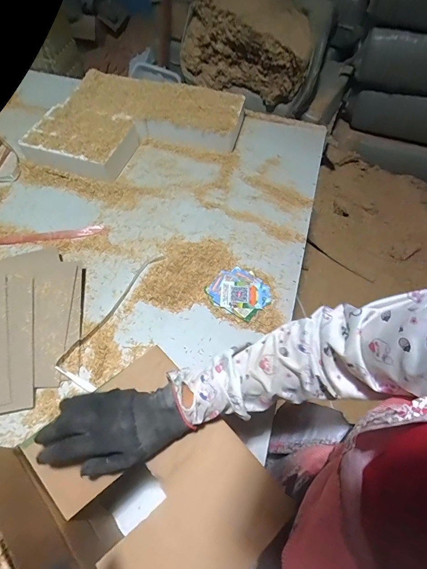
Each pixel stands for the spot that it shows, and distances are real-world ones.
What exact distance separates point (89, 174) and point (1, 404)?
0.566 meters

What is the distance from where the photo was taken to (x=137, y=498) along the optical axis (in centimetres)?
50.1

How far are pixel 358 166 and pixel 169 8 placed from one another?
1.623 meters

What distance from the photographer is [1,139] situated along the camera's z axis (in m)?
0.935

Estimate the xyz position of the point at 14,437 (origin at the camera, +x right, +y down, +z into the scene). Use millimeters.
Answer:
(-326, 250, 544)

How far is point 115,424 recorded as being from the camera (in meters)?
0.341

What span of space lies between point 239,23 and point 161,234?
1252 millimetres

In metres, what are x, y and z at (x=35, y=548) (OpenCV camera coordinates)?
(-0.146, 0.216, 0.271)

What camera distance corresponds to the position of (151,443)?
350 millimetres

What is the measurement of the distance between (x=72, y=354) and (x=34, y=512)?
1.059 ft

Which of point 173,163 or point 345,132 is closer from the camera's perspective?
point 173,163

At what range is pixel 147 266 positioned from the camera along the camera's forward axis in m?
0.724

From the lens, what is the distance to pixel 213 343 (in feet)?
2.084

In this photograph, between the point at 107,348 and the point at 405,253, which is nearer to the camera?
the point at 107,348

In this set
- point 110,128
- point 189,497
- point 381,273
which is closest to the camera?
point 189,497

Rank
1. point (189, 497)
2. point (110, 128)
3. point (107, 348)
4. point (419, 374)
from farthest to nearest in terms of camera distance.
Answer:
point (110, 128) > point (107, 348) > point (189, 497) > point (419, 374)

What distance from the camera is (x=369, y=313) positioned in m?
0.305

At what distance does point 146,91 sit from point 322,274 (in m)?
1.094

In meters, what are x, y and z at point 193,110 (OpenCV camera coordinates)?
(-0.056, -0.486, 0.923)

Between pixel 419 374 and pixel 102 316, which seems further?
pixel 102 316

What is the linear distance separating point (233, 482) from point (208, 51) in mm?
1918

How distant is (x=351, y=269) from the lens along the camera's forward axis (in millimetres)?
1617

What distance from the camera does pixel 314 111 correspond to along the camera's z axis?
1.623m
